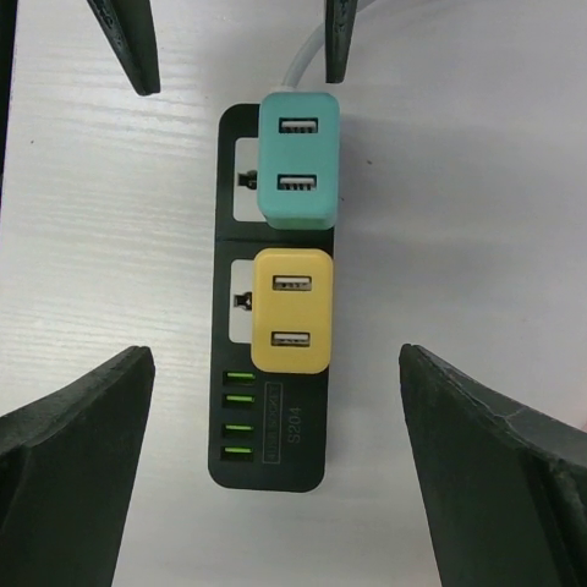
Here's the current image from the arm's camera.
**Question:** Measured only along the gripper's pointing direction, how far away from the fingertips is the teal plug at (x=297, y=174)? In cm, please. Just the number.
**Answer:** 5.4

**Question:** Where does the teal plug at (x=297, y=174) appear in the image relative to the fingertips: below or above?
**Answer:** above

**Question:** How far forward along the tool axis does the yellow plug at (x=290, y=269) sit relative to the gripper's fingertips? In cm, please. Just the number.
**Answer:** 3.1

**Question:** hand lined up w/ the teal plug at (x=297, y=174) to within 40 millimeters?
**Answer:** yes

